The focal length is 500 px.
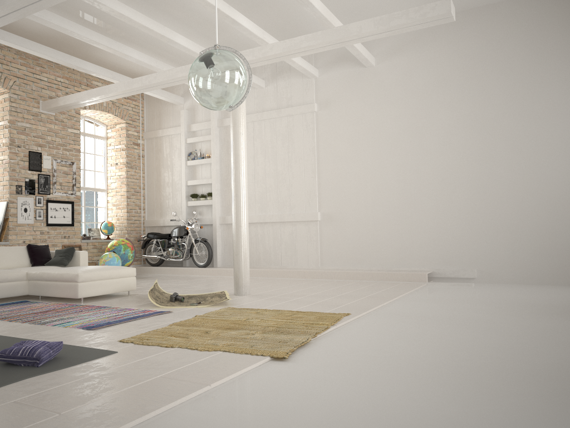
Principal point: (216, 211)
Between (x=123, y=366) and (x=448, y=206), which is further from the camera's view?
(x=448, y=206)

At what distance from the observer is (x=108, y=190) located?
1242 centimetres

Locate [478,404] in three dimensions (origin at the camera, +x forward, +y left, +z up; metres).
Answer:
(2.53, -1.34, -0.99)

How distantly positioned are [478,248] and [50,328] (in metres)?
7.18

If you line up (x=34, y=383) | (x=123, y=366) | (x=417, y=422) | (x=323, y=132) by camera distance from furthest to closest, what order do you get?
(x=323, y=132), (x=123, y=366), (x=34, y=383), (x=417, y=422)

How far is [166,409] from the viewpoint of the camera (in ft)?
8.33

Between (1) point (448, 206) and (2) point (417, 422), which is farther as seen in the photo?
(1) point (448, 206)

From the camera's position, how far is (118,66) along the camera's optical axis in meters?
11.3

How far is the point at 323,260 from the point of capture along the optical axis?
1006cm

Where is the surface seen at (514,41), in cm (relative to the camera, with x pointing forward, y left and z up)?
(835, -501, 286)

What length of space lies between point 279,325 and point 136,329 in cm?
136

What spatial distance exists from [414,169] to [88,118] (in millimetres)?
7483

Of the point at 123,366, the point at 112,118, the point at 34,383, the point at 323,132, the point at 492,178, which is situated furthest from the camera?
the point at 112,118

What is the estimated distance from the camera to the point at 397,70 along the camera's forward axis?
9378 mm

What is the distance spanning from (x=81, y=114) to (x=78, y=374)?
9482 millimetres

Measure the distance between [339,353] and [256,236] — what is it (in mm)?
7201

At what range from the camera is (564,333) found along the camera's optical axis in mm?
4235

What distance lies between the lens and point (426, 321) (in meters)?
4.93

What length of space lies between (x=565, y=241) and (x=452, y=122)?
2628 mm

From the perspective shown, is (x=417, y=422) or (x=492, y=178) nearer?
(x=417, y=422)

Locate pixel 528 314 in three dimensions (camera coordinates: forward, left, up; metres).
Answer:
(5.23, -3.29, -1.09)

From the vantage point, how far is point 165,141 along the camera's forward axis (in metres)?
12.4

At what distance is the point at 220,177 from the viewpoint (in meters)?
11.5
